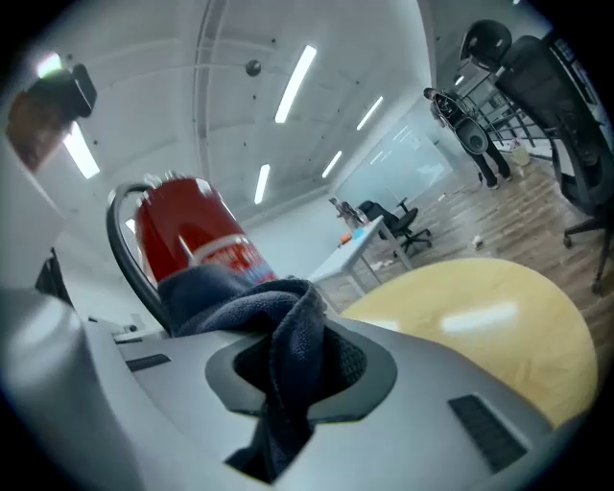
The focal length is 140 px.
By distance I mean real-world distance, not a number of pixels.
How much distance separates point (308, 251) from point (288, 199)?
6.852ft

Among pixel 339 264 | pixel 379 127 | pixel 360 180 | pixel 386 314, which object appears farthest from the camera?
pixel 360 180

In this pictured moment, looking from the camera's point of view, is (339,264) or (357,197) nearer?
(339,264)

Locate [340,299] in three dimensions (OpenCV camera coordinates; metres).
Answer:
(0.610, 0.971, 2.398)

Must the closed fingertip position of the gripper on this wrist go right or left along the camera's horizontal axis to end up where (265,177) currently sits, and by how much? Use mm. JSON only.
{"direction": "left", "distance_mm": 913}

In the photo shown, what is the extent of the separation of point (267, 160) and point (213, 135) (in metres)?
1.900

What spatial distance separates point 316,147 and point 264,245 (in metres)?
4.039

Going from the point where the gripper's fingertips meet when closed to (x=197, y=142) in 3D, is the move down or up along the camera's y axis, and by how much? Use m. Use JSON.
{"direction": "up", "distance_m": 1.708}

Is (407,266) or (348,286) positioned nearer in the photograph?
(407,266)

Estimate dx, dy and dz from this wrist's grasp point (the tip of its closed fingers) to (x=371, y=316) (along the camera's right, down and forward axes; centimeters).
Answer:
(20.0, 15.8, 26.6)

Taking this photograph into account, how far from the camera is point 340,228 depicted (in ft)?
20.521

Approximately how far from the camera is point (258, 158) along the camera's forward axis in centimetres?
355.4

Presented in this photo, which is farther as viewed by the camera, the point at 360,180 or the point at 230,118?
the point at 360,180

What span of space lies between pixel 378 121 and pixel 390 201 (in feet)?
10.004

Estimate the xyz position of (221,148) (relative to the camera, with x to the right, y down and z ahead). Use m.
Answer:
(-1.778, -2.037, 2.496)

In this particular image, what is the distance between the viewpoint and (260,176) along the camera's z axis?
2997 millimetres

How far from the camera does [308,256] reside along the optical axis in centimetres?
518.8

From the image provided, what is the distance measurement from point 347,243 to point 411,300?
1290 mm

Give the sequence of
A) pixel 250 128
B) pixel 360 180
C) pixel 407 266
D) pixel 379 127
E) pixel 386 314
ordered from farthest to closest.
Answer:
pixel 360 180 → pixel 379 127 → pixel 250 128 → pixel 407 266 → pixel 386 314

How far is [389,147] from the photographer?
13.649ft

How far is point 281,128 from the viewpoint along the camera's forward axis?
3084 millimetres

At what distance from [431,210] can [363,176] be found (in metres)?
3.725

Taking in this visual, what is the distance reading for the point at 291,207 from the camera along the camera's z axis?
5.742 meters

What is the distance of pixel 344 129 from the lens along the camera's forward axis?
183.16 inches

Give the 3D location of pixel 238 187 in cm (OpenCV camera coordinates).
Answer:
(-201.2, -171.1, 400.0)

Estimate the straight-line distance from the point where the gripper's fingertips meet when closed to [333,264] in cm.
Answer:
106.5

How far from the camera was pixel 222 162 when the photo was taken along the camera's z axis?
283.6cm
